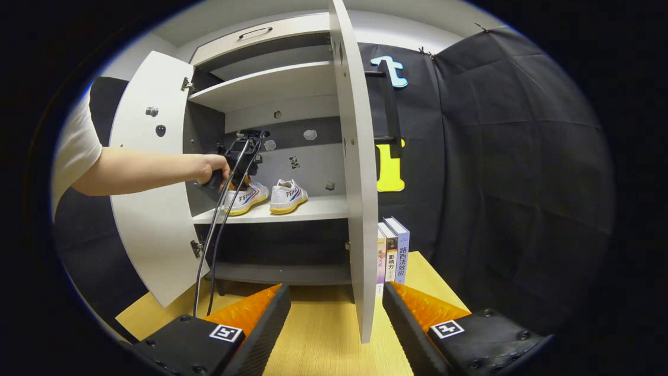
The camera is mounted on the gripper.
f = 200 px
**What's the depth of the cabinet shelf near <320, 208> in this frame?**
49.0 centimeters

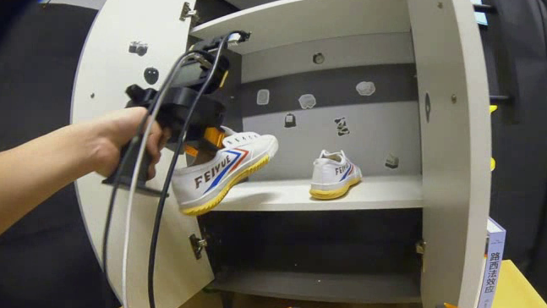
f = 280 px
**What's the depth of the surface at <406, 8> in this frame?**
45.7 centimeters

